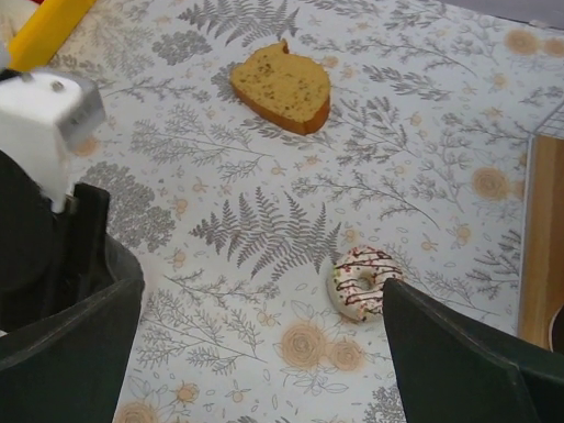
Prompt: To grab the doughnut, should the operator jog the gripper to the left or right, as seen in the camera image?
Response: right

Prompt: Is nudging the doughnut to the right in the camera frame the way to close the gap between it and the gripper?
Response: no

